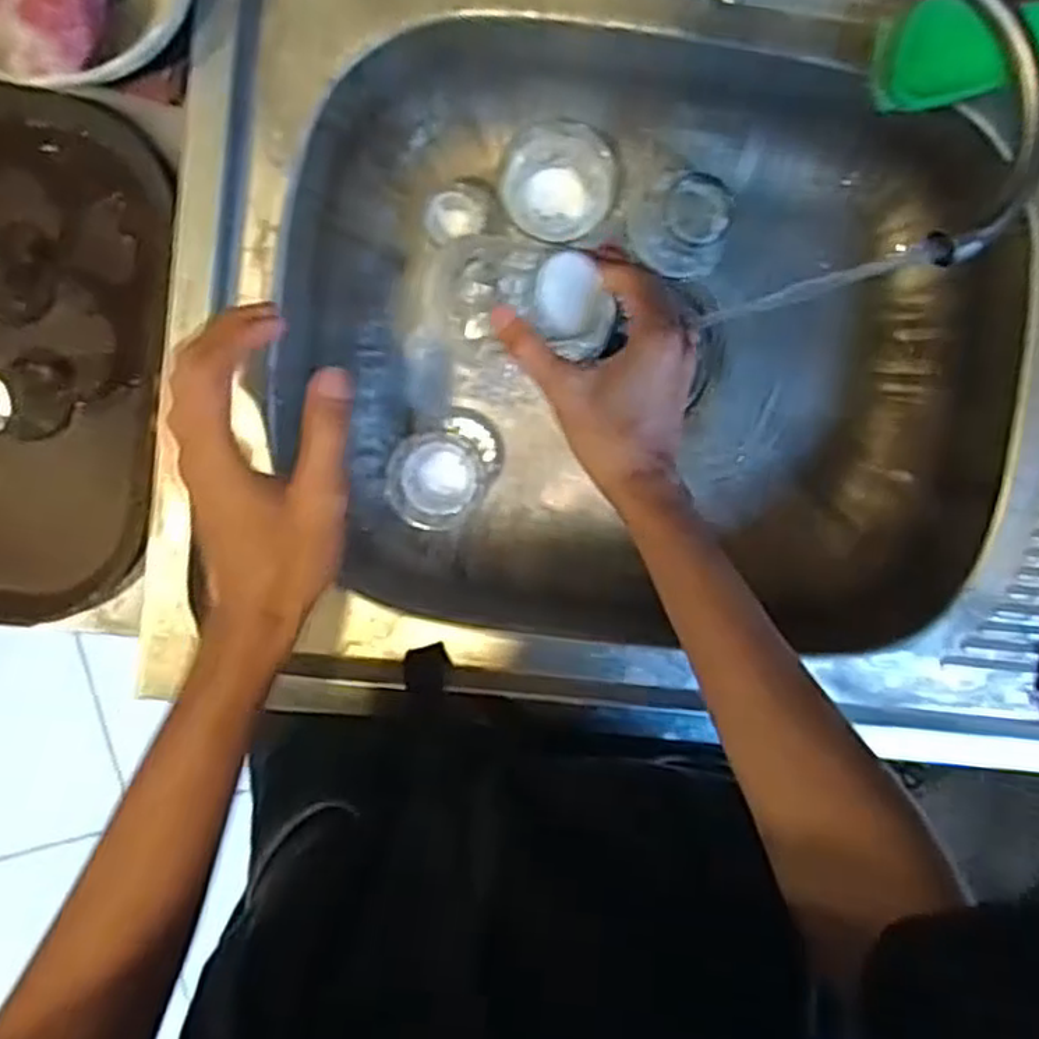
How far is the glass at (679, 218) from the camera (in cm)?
62.6
